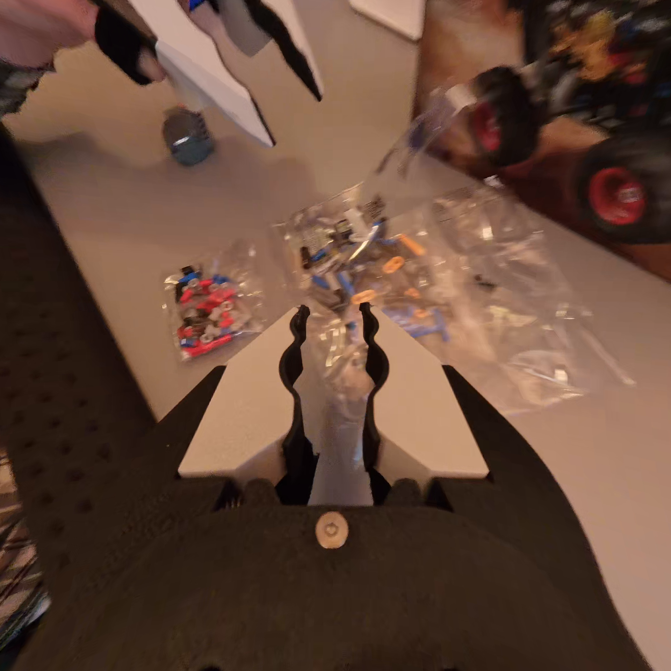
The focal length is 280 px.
Question: distance from camera to the spot at 276,403?
Answer: 0.079 metres

Question: How far off is the spot at 64,89 from whoever took this picture?
Answer: 0.334 metres

Question: Is the spot at 308,408 nearer to the camera than the spot at 195,290, or the other way round?
Answer: The spot at 308,408

Question: How far is the spot at 67,229 to the spot at 327,182?
Answer: 0.258 metres

Question: the camera and the spot at 67,229 more than 0.55 metres apart?
Answer: No

Question: Is the spot at 327,182 nearer the camera than the spot at 141,56 is?
Answer: No

Question: What's the spatial distance between the spot at 308,408 and the spot at 276,403?
Answer: 0.120 metres

